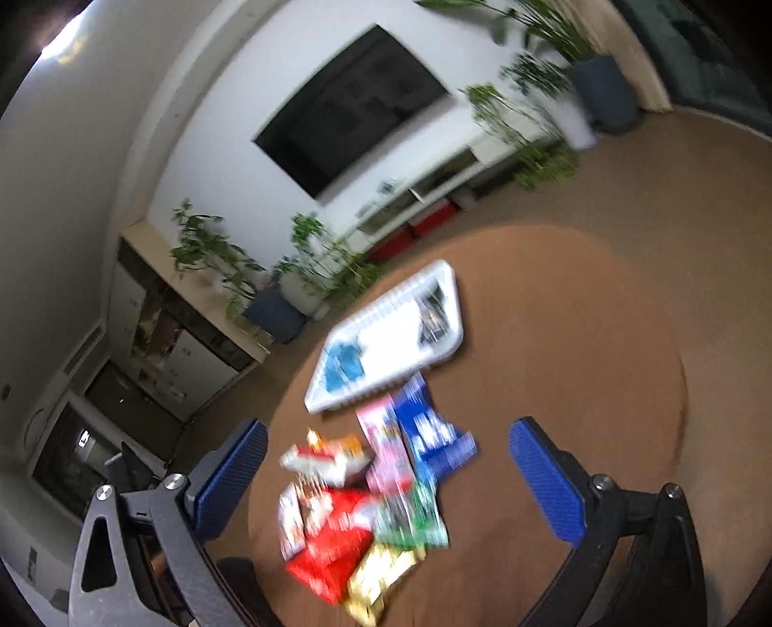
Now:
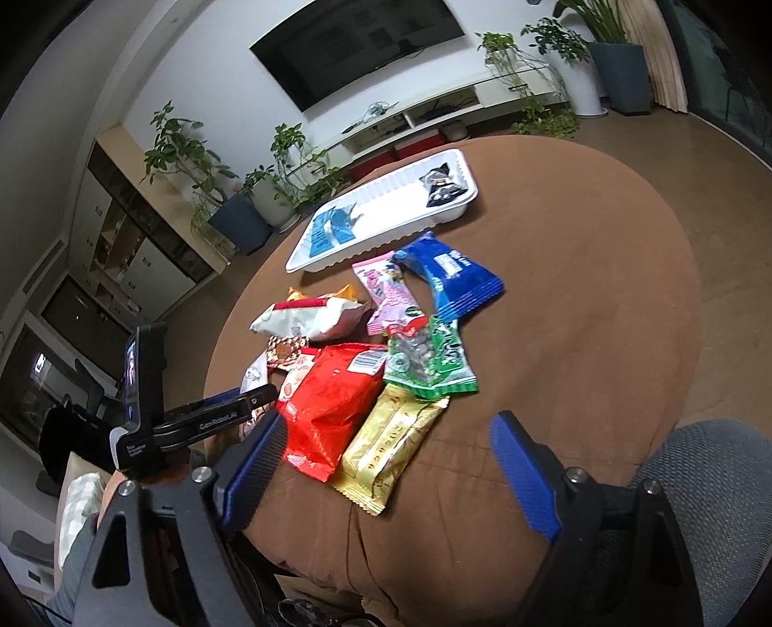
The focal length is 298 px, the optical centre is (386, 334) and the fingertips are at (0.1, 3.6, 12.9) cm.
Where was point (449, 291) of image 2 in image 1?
[426, 456]
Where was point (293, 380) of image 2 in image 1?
[316, 519]
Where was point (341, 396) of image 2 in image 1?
[347, 546]
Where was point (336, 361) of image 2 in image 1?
[344, 512]
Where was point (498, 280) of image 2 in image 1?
[473, 443]
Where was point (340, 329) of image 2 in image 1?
[347, 482]
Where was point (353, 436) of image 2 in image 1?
[358, 571]
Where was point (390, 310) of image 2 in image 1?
[383, 468]
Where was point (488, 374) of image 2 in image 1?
[458, 532]
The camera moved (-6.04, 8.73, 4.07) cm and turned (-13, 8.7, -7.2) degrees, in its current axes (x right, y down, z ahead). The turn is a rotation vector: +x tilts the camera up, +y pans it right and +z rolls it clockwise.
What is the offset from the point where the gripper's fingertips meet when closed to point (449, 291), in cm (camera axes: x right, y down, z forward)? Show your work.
Same point in image 1: (426, 456)
Lens distortion: too large to triangulate
Depth ≈ 22.0 cm
Right of the camera ≈ 4.8 cm
Down from the camera ≈ -3.3 cm
From the fingertips = (right, down, depth) − fingertips = (4.8, -3.3, 22.0) − (0.1, 3.6, 12.9) = (4.7, -6.9, 9.1) cm
Between the fingers? no
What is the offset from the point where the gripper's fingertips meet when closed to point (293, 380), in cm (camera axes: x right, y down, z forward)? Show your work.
Same point in image 1: (316, 519)
Lens distortion: too large to triangulate
Depth ≈ 26.5 cm
Right of the camera ≈ -8.7 cm
Down from the camera ≈ 4.2 cm
From the fingertips = (right, down, depth) − fingertips = (-8.7, 4.2, 26.5) − (0.1, 3.6, 12.9) = (-8.8, 0.6, 13.6) cm
Between the fingers? no
